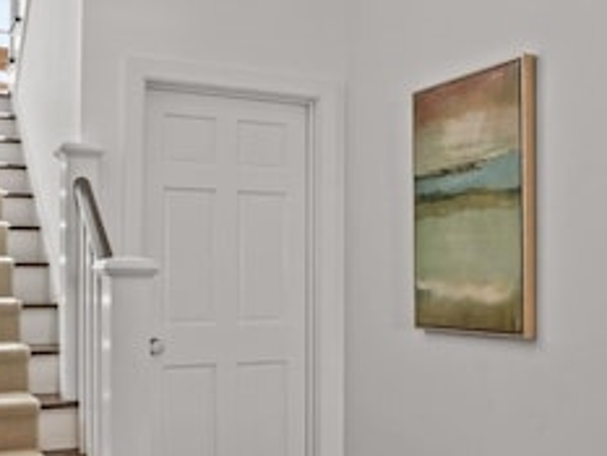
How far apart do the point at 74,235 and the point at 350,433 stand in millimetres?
1510

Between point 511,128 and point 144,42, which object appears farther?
point 144,42

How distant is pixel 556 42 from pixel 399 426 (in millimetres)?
1627

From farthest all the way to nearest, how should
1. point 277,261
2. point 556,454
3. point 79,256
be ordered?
1. point 277,261
2. point 79,256
3. point 556,454

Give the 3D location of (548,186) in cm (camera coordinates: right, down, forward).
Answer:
(78, -13, 271)

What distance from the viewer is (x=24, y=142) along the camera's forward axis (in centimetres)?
475

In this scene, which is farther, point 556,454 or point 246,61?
point 246,61

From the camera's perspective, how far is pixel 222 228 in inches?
145

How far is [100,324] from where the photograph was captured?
2780 mm

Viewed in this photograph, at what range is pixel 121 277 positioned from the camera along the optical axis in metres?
2.57

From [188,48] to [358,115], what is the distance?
797 millimetres

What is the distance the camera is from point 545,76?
2733 mm

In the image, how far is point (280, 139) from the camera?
12.6 ft

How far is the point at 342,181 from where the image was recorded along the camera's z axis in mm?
3869

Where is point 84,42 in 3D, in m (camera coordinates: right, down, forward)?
(-0.88, -0.74, 3.44)

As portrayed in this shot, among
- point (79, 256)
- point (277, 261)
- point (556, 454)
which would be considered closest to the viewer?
point (556, 454)

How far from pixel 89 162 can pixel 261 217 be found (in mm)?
851

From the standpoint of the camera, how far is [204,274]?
363 centimetres

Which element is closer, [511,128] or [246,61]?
[511,128]

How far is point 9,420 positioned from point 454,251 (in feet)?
5.68

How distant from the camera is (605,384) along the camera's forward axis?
96.2 inches

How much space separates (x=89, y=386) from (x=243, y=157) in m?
1.28

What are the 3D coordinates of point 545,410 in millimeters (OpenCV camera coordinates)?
(772, 585, 2664)
